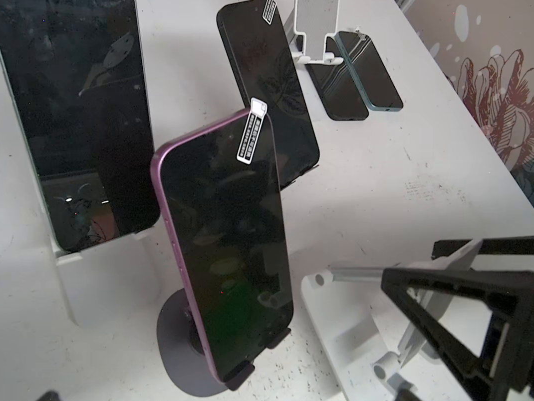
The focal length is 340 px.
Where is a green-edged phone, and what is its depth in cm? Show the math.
Position in the image: (69, 101)
Opposite edges: (16, 112), (144, 75)
Size in pixels = sqrt((144 - 16)^2 + (112 - 75)^2) = 133 px
Actual size ≈ 7.0 cm
Depth = focal length * actual size / size in pixels = 340 * 7.0 / 133 = 17.9 cm
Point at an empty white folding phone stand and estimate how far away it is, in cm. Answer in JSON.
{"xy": [338, 335], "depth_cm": 28.6}
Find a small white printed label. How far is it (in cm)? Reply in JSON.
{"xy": [252, 130], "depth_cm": 17.1}
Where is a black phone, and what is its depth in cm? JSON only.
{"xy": [266, 86], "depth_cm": 29.1}
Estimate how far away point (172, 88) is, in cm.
38.5
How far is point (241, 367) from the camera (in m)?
0.216
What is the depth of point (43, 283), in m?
0.256
